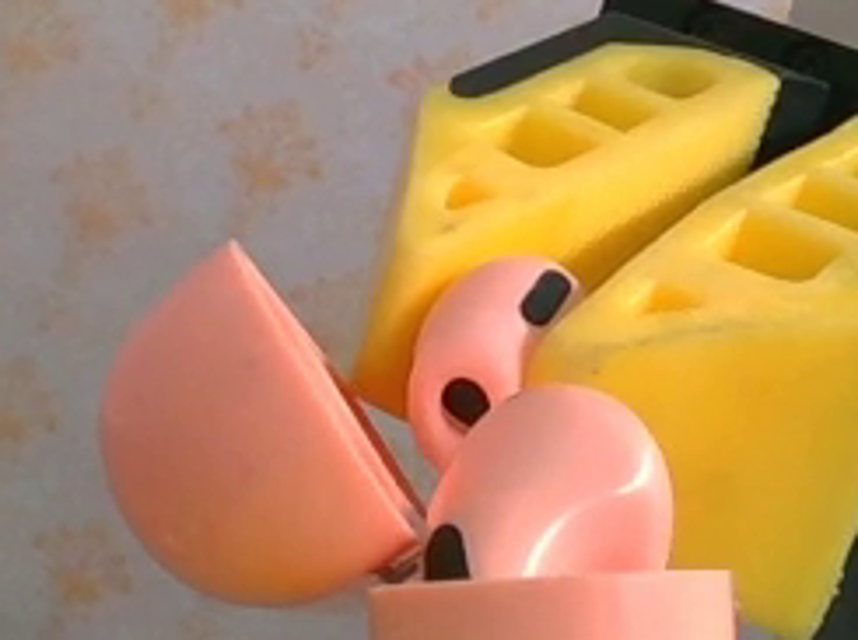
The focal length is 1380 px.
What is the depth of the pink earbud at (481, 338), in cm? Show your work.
Physical size: about 1.9 cm
Opposite edges: (419, 444), (529, 258)
Size in pixels = sqrt((529 - 419)^2 + (444 - 258)^2) = 216 px
Depth = focal length * physical size / size in pixels = 1380 * 1.9 / 216 = 12.1 cm
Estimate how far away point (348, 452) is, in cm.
10.4
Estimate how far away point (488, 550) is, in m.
0.080
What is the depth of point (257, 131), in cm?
70.1
